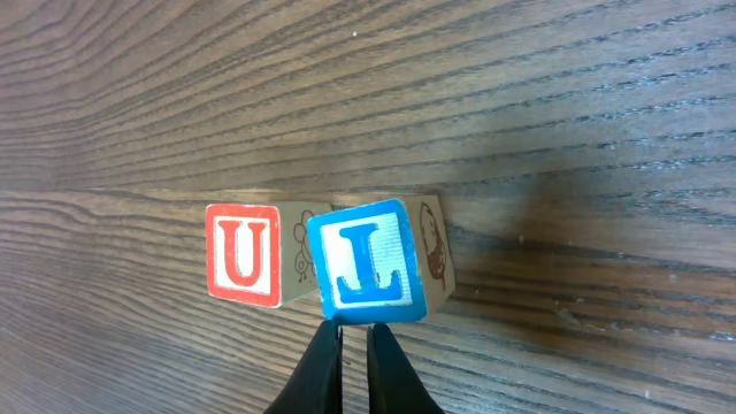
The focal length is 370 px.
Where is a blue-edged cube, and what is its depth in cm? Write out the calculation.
Pixel: (384, 270)
Edge pixels: (370, 203), (395, 320)
Apparent size = sqrt((395 - 370)**2 + (320 - 203)**2) = 120 px
Real size ~ 3.0 cm
Distance = focal length * real size / apparent size = 370 * 3.0 / 120 = 9.2 cm
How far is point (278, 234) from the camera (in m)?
0.11
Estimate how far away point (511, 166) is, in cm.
10.8
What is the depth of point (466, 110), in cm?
11.3
